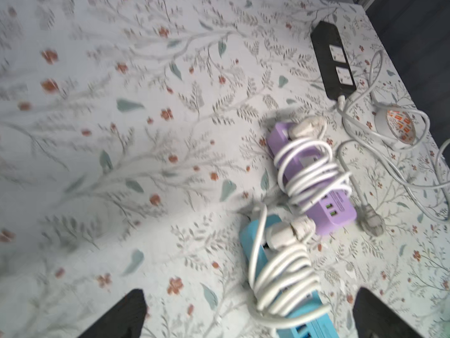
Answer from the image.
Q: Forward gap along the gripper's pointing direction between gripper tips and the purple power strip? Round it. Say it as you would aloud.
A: Six inches.
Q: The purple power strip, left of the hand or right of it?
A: Right.
